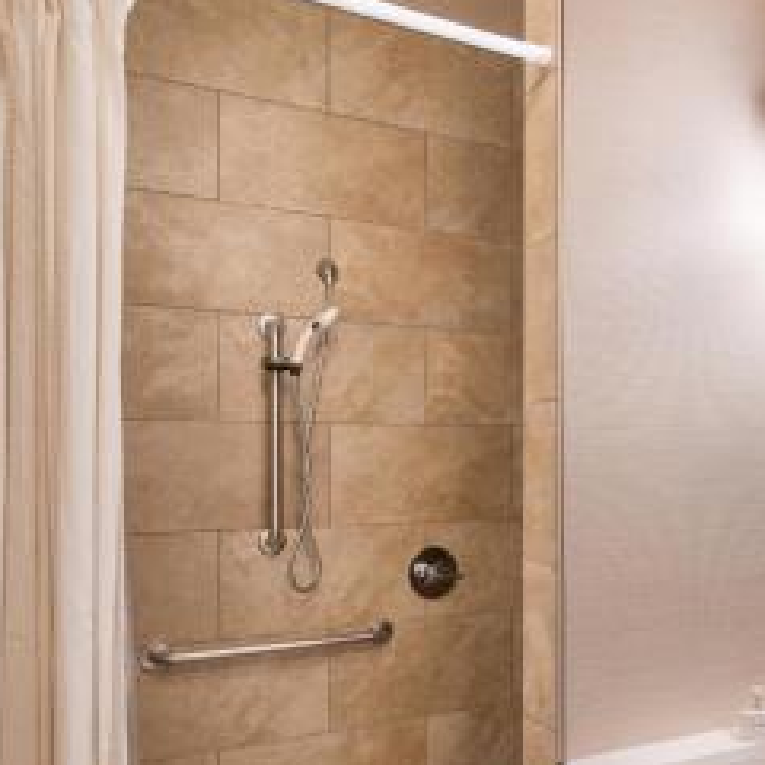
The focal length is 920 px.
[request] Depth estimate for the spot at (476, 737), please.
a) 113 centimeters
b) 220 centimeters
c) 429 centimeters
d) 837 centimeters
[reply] b
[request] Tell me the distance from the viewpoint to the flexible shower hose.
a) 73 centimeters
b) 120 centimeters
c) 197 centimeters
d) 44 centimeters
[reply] c
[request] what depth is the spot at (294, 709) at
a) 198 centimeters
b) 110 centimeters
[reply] a
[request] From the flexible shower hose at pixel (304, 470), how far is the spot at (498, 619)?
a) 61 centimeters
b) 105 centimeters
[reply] a
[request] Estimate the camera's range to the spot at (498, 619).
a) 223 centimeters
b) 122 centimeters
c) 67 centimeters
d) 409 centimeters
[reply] a
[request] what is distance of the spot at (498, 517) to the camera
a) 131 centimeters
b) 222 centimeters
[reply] b
